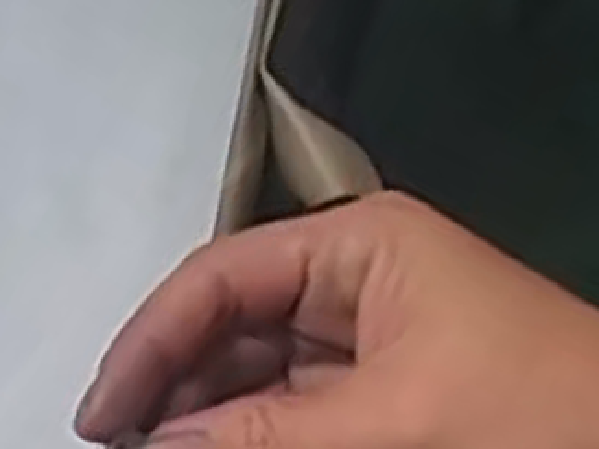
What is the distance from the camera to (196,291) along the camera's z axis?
296mm

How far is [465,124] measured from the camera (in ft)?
5.248

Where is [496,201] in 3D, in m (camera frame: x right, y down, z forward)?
(0.213, -0.025, 1.645)

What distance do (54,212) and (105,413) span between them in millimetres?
194

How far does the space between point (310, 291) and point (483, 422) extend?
46 millimetres

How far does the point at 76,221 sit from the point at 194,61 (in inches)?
2.94

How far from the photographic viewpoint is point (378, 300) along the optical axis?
0.301 meters

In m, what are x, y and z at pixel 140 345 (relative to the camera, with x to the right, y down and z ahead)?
(-0.032, 0.024, 0.292)

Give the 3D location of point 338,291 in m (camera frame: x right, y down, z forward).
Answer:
(0.008, 0.014, 0.303)

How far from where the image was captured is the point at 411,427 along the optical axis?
11.00 inches

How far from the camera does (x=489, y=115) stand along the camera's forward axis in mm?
1588

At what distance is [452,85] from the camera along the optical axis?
1.573 meters

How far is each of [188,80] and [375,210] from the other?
0.209 meters

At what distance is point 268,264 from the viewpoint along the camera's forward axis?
300mm

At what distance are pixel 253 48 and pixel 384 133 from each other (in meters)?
1.109

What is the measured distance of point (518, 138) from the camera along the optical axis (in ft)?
5.246

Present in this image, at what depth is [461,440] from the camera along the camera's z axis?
0.913ft
